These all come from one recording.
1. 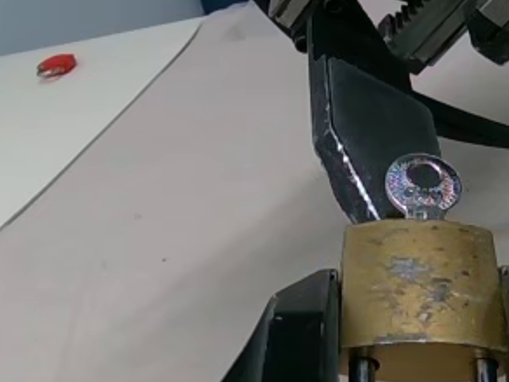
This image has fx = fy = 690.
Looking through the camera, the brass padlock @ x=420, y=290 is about 0.091 meters away.
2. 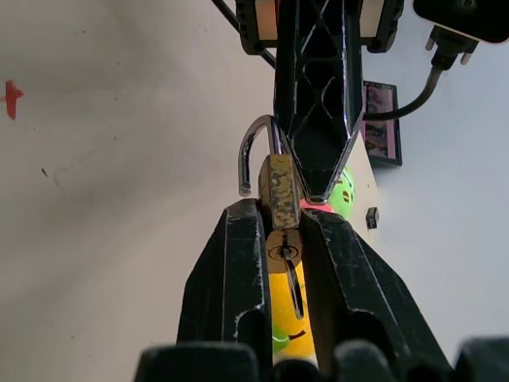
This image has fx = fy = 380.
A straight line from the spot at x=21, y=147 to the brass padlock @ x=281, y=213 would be 0.127 meters long.
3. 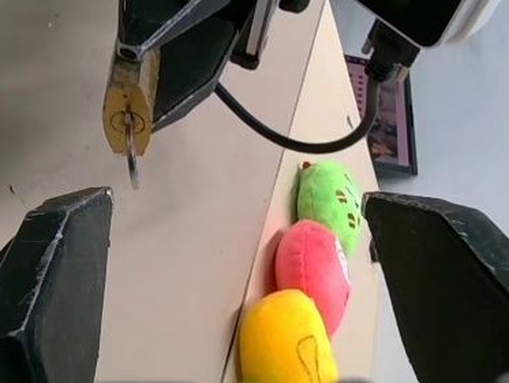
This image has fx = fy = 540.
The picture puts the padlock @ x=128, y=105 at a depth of 0.111 meters.
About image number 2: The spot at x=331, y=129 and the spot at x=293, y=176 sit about 0.018 meters from each other.
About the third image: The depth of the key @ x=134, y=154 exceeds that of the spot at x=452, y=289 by 0.042 meters.
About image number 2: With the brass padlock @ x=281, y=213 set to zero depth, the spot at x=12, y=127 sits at 0.061 meters.
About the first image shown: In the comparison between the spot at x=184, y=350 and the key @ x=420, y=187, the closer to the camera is the key @ x=420, y=187.
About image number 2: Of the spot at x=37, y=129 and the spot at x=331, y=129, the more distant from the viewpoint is the spot at x=37, y=129.
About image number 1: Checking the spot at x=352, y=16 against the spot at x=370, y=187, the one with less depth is the spot at x=370, y=187.
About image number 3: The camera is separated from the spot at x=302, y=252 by 0.379 meters.
